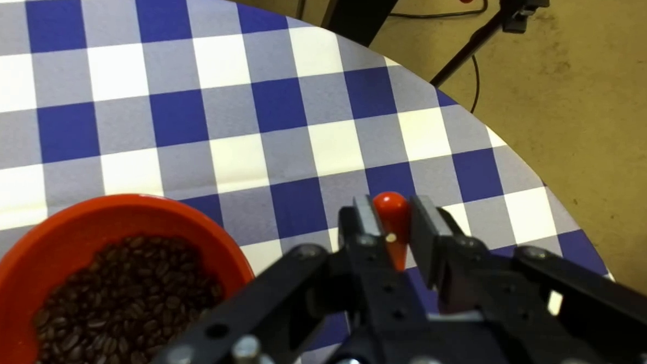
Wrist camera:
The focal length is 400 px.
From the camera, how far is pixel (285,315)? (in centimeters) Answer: Maybe 10.2 cm.
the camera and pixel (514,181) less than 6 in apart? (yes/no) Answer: no
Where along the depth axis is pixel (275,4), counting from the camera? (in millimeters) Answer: 1153 mm or so.
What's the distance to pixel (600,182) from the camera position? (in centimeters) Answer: Somewhere near 129.2 cm.
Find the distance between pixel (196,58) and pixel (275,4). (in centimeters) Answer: roughly 92.7 cm
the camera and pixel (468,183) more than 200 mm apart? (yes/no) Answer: yes
